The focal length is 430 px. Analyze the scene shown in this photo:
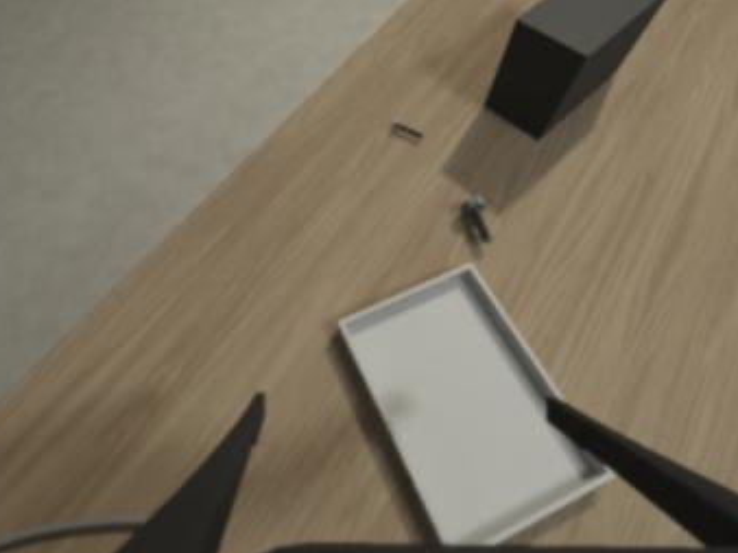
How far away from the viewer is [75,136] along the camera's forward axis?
4.058 feet

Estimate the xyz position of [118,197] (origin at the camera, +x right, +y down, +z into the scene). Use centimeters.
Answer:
(-72.5, -22.9, 115.5)

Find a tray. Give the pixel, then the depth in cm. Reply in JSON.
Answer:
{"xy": [468, 409], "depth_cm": 22.0}

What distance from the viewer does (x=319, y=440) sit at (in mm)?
212

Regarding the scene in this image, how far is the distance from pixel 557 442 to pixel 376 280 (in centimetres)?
11.5

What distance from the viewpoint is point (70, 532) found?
0.620 feet

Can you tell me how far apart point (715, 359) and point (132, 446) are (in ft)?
0.961

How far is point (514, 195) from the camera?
276mm

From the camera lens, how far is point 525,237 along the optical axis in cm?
26.4

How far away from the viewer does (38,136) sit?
123.0 centimetres

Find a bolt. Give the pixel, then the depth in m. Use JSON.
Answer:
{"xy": [472, 213], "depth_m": 0.259}

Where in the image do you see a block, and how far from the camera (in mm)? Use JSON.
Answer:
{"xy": [573, 40], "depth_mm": 239}

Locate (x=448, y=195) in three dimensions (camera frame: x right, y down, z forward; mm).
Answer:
(49, -52, 273)

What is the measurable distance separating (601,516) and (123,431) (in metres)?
0.223

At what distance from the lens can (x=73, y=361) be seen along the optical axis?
0.715 feet

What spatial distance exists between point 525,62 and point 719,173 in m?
0.142

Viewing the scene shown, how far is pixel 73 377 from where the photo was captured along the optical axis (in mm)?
215
